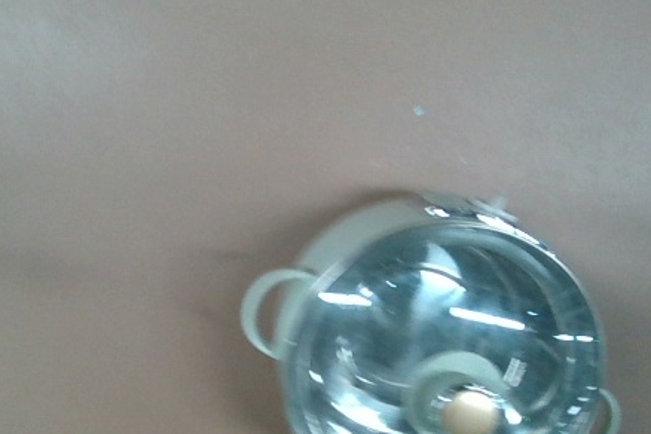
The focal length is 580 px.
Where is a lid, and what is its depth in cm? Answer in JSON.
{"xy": [394, 350], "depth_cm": 52.3}
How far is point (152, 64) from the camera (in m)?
0.508
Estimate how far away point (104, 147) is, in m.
0.522
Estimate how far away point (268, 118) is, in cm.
51.9
